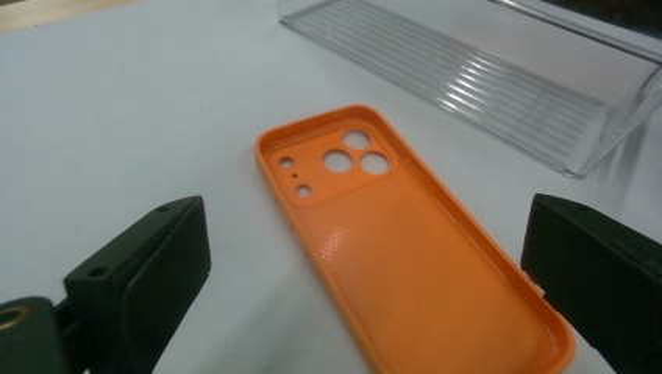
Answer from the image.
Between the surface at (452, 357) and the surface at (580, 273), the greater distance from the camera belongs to the surface at (452, 357).
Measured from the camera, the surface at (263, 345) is 5 in away.
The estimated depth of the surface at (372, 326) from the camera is 5 in.
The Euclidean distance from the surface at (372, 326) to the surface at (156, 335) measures 4 in.
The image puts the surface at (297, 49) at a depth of 10 in.
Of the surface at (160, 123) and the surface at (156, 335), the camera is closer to the surface at (156, 335).
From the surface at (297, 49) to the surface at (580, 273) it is 9 in.
